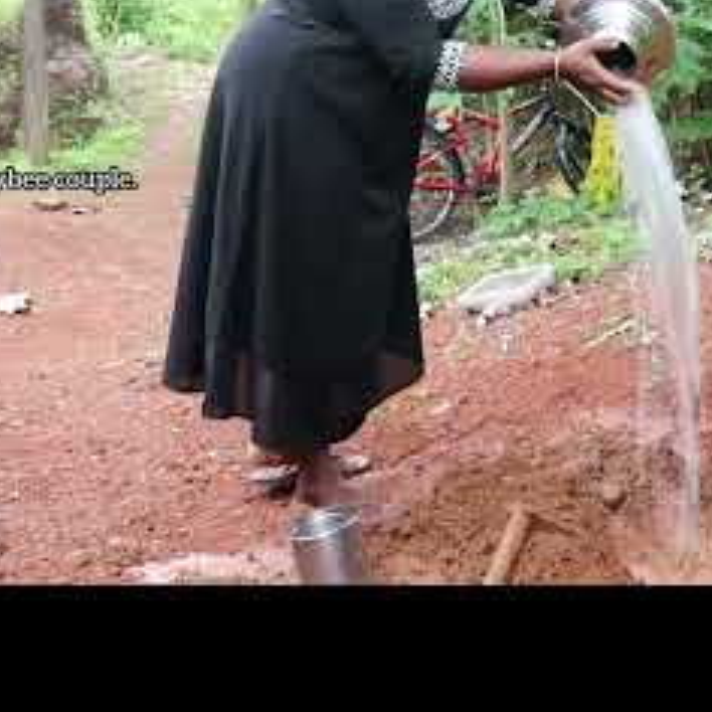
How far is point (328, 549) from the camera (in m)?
1.975
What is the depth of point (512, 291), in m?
3.449
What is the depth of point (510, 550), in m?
2.074
